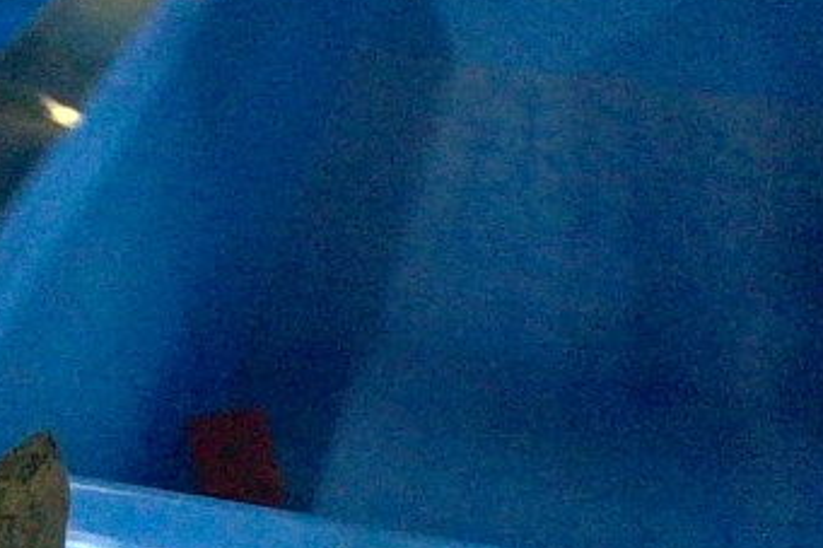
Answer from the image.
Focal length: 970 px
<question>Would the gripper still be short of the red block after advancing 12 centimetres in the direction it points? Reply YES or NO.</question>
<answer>YES</answer>
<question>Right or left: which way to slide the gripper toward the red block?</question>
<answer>left</answer>
